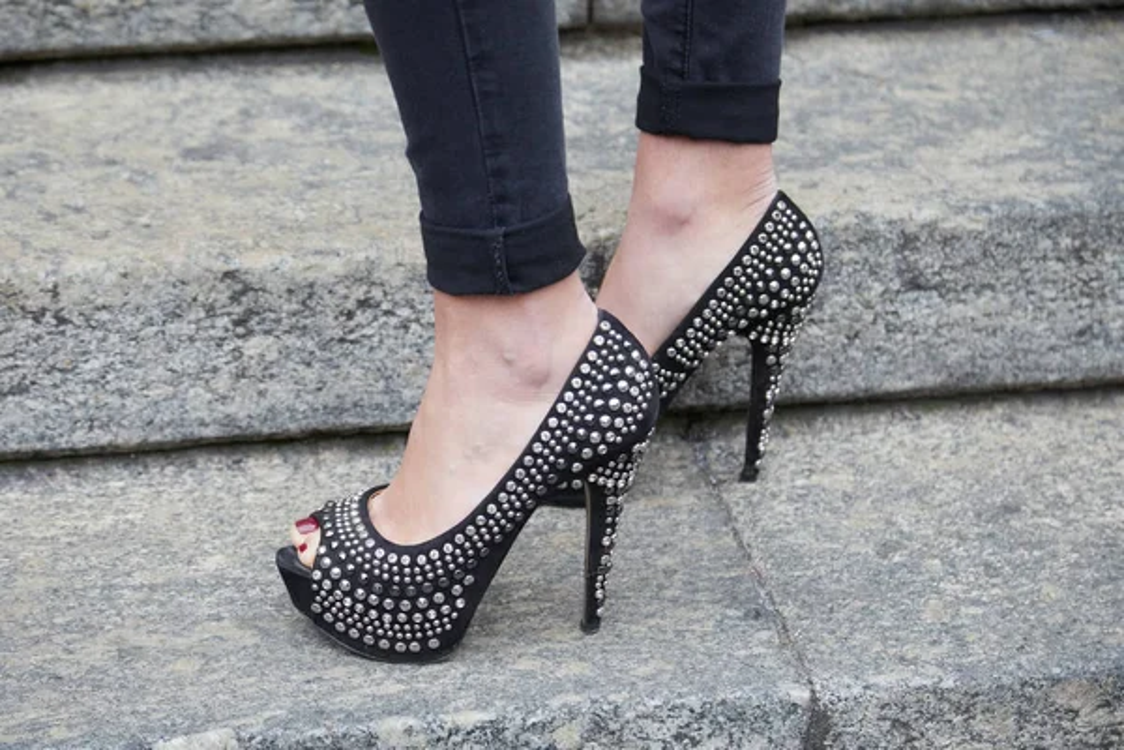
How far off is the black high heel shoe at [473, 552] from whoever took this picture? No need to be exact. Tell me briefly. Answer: Close to 1.3 metres.
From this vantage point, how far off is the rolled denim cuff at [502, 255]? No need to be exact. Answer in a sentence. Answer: That's 1.2 metres.
